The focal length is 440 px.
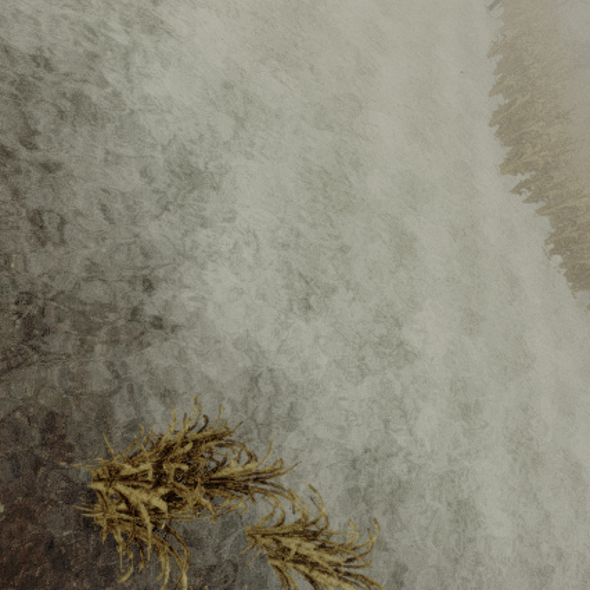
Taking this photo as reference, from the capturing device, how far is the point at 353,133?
10126 millimetres

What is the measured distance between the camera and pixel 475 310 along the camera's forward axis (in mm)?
11132

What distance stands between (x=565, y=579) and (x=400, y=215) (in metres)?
8.09

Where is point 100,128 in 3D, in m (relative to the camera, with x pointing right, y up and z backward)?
(-2.61, 2.24, -5.61)

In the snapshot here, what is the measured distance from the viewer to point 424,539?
7366 millimetres

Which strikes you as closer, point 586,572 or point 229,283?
point 229,283

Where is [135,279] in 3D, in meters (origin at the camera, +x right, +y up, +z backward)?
(-1.97, 0.21, -5.32)

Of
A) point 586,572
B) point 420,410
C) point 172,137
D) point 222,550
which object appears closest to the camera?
point 222,550

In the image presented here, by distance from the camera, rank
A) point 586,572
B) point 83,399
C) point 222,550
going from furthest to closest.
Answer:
point 586,572 → point 222,550 → point 83,399

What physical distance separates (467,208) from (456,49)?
28.3 ft

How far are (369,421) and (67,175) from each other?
18.7 ft

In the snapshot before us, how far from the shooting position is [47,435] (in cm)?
421

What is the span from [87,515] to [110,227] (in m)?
3.12

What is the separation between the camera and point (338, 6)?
1187 cm

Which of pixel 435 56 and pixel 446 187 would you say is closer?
pixel 446 187

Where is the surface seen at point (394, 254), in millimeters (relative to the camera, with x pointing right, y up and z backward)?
(2080, 904, -9568)

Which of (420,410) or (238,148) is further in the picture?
(420,410)

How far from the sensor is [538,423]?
1127 cm

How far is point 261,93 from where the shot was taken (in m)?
8.26

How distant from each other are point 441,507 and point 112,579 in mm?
5565

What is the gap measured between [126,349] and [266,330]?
2.14 metres

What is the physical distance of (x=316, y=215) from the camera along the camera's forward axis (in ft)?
26.9

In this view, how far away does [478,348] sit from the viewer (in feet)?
34.8
